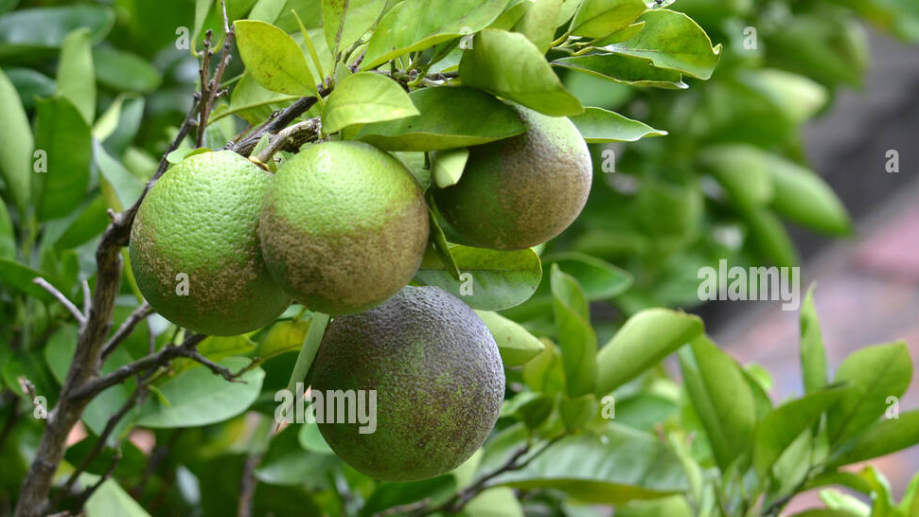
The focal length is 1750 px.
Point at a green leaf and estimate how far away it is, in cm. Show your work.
Pixel: (605, 467)
Opposite edges: (494, 482), (681, 465)
Span in the image = sqrt((681 - 494)**2 + (482 - 465)**2) = 188 px
Actual span ~ 9.4 cm
Depth = focal length * actual span / span in the image = 1750 * 9.4 / 188 = 87.5 cm
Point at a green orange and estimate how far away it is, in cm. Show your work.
Pixel: (410, 384)
Opposite edges: (345, 461), (471, 311)
Span in the image = sqrt((471 - 345)**2 + (461 - 311)**2) = 196 px
Actual span ~ 7.3 cm
Depth = focal length * actual span / span in the image = 1750 * 7.3 / 196 = 65.2 cm
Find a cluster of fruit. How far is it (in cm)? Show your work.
Pixel: (362, 274)
Opposite edges: (130, 244), (558, 233)
Span in the image = sqrt((558 - 130)**2 + (244 - 233)**2) = 428 px
Actual span ~ 15.2 cm
Depth = focal length * actual span / span in the image = 1750 * 15.2 / 428 = 62.1 cm
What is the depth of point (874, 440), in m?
0.861
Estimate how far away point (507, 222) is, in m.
0.616
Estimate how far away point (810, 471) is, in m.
0.877
